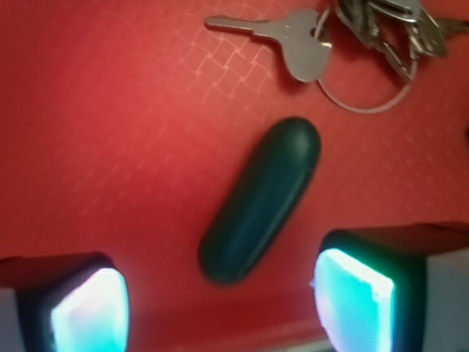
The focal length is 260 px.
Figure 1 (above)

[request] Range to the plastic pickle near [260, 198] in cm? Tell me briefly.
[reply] 9.9 cm or so.
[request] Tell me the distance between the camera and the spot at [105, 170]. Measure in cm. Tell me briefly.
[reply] I'd say 11.2 cm.
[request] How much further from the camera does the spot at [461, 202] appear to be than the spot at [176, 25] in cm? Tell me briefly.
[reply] Roughly 2.5 cm farther from the camera.
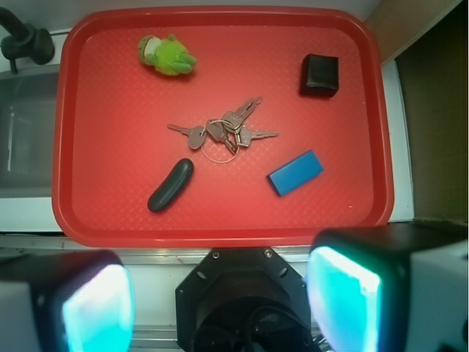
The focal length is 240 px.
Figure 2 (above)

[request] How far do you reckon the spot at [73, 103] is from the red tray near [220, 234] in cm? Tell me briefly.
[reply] About 25.0 cm.
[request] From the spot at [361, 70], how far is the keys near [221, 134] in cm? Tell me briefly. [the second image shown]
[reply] Estimated: 21.8 cm.
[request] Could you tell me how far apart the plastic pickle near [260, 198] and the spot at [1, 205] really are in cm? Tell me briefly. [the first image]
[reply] Just about 11.9 cm.
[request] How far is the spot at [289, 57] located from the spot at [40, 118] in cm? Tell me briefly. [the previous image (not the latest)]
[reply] ~10.9 cm
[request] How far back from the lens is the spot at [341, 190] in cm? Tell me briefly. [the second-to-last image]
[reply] Depth: 12.4 cm.
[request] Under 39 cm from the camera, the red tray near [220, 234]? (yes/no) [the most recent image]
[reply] Yes.
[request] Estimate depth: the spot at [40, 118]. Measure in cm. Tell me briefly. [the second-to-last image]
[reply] Around 10.7 cm.
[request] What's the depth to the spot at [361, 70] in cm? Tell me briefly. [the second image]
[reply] I'd estimate 32.1 cm.
